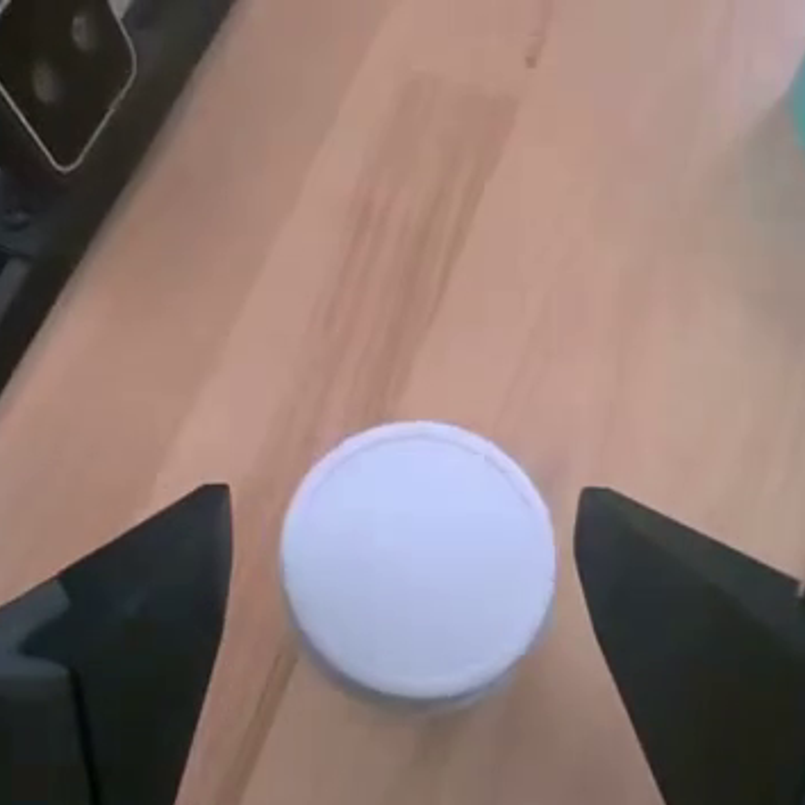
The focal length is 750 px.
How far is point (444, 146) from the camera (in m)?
0.206
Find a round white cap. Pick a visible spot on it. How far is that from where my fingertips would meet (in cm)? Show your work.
Where the fingertips would meet: pixel (408, 537), depth ~ 10.9 cm
Round white cap: pixel (417, 524), depth ~ 9.4 cm
Ahead = object depth - fingertip depth = 9.4 - 10.9 = -1.5 cm
Right of the fingertips ~ 0.0 cm
Down from the fingertips ~ -0.4 cm
Distance = sqrt(ahead**2 + right**2 + down**2) = sqrt((-1.5)**2 + 0.0**2 + (-0.4)**2) = 1.6 cm
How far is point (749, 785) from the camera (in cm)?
7.1
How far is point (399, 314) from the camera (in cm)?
18.8
